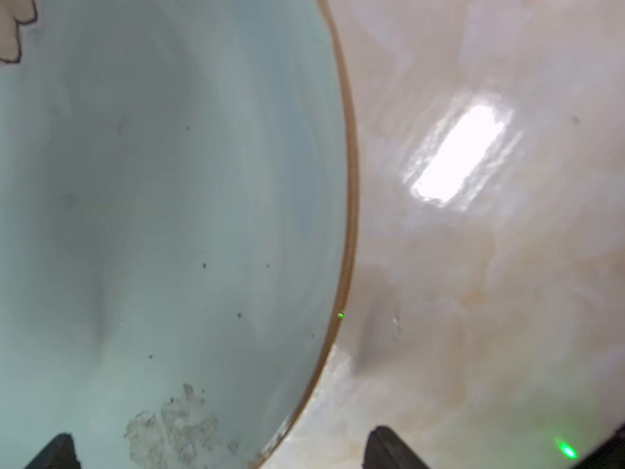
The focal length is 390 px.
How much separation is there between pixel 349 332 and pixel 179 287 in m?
0.048

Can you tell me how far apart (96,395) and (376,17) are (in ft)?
0.405

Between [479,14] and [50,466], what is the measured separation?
0.409 feet

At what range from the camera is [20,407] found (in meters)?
0.111

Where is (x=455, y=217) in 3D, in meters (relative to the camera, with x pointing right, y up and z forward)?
(0.032, 0.004, 0.103)

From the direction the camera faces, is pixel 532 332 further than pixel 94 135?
Yes

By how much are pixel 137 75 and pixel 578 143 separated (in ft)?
0.324

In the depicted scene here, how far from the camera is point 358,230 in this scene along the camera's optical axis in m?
0.103

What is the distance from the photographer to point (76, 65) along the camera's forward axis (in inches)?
3.30

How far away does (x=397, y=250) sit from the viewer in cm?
10.5

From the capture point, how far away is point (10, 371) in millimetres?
109

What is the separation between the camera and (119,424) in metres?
0.112

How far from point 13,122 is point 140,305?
5.7cm

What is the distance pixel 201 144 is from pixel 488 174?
0.066 metres

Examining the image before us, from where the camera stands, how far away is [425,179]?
0.329 ft

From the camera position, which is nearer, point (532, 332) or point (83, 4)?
point (83, 4)

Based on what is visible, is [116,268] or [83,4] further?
[116,268]

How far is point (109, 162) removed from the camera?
0.091 metres

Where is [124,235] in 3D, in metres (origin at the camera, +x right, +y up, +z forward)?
(-0.051, 0.000, 0.098)

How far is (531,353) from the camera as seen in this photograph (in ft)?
0.375

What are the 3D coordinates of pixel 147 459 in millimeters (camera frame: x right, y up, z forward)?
(-50, -64, 111)
